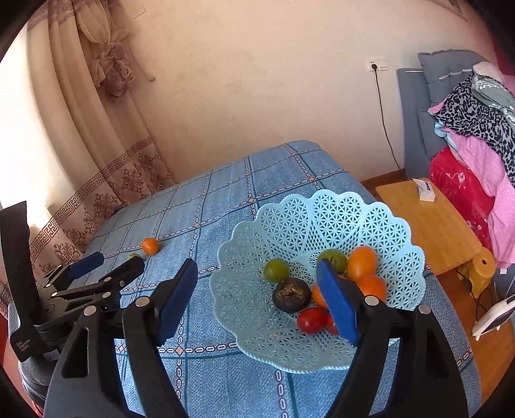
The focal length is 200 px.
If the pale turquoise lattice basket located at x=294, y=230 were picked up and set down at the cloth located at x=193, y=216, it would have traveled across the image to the left.
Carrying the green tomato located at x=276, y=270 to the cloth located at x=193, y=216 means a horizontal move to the left in the frame.
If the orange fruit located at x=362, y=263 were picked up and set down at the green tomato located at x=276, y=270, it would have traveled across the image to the left.
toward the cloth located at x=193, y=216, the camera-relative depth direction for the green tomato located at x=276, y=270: farther
